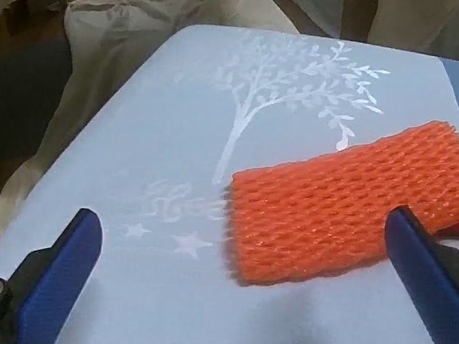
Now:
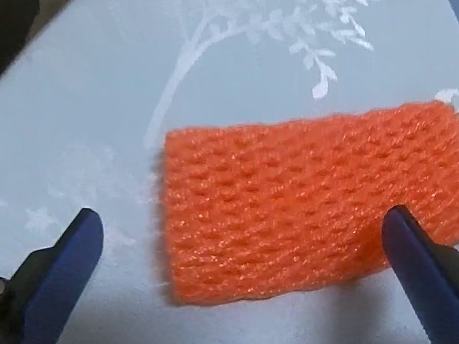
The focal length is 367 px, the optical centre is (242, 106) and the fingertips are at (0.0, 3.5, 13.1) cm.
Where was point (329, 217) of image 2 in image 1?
[348, 215]
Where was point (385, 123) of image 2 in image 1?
[389, 146]
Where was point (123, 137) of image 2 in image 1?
[196, 174]
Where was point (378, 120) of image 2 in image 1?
[384, 145]
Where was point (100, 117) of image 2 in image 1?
[177, 161]
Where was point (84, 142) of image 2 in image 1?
[166, 177]
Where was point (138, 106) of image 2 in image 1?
[207, 154]
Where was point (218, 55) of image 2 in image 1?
[265, 119]
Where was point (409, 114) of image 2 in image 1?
[408, 136]
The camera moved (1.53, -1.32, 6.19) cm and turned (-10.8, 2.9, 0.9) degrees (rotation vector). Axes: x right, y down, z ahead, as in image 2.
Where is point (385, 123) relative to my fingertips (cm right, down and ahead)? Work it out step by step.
Same point in image 1: (389, 146)
Lens distortion: too large to triangulate
Depth by eye ~ 13.8 cm
Right of the camera ~ 5.7 cm
Down from the camera ~ 0.7 cm
From the fingertips = (right, down, depth) - fingertips = (5.7, 0.7, 13.8) - (0.0, 3.5, 13.1) = (5.7, -2.8, 0.7) cm
Would the fingertips close on that exact spot? no
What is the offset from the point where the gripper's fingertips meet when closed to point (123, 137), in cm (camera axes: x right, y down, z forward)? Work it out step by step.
Same point in image 1: (196, 174)
Lens distortion: too large to triangulate
Depth by eye ~ 15.7 cm
Right of the camera ~ -5.3 cm
Down from the camera ~ 1.4 cm
From the fingertips = (right, down, depth) - fingertips = (-5.3, 1.4, 15.7) - (0.0, 3.5, 13.1) = (-5.3, -2.1, 2.6) cm
Would the fingertips close on that exact spot? no
